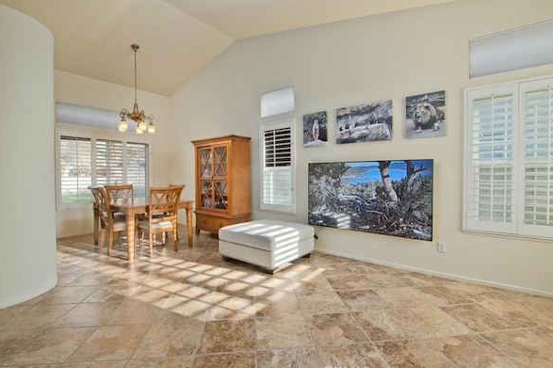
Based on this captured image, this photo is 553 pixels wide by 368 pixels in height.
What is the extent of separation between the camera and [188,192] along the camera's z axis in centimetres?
612

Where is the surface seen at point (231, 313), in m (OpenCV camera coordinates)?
(-0.39, 1.12, 2.26)

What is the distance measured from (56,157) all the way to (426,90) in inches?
238

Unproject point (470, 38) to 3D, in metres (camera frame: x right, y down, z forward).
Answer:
(2.08, -1.57, 2.79)

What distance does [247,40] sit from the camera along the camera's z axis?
4783mm

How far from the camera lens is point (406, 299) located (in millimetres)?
2507

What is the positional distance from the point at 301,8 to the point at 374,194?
2610 millimetres

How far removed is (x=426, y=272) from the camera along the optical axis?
3.13m

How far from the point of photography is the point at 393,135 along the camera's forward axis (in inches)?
129

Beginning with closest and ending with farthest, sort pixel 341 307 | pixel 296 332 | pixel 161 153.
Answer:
pixel 296 332, pixel 341 307, pixel 161 153

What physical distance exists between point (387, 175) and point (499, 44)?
1.71 m

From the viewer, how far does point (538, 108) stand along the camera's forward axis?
2502mm

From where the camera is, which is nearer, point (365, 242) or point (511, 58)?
point (511, 58)

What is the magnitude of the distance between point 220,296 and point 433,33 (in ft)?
12.2

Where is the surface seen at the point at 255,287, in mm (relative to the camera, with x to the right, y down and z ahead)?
(-223, 1105, 2796)

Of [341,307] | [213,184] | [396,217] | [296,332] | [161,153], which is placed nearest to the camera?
[296,332]

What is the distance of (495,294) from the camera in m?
2.63

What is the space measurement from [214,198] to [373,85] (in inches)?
125

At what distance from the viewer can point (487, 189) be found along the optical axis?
2.76 metres

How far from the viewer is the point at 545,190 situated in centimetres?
250

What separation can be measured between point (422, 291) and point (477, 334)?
71 centimetres

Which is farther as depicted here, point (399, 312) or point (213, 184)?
point (213, 184)

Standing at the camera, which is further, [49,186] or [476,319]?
[49,186]
